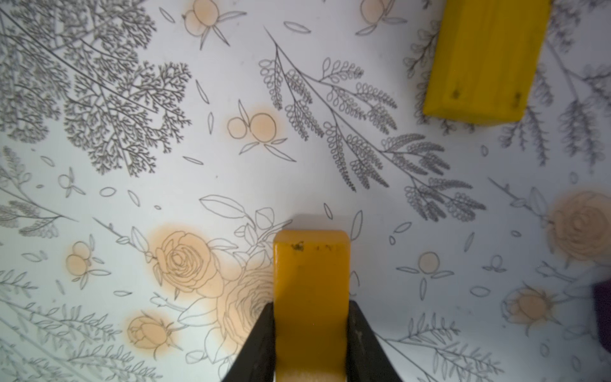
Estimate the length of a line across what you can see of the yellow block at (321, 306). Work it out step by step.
Actual size ≈ 2.9 cm
Edge pixels: (274, 306), (348, 306)
Apparent size = 348 − 274 = 74 px
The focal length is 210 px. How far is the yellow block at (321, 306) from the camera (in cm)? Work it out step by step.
Distance = focal length × actual size / apparent size = 210 × 2.9 / 74 = 8.2 cm
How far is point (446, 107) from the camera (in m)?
0.07
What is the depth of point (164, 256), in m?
0.10
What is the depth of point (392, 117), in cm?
8.9
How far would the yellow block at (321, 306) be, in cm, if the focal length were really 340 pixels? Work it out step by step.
Distance = focal length × actual size / apparent size = 340 × 2.9 / 74 = 13.3 cm
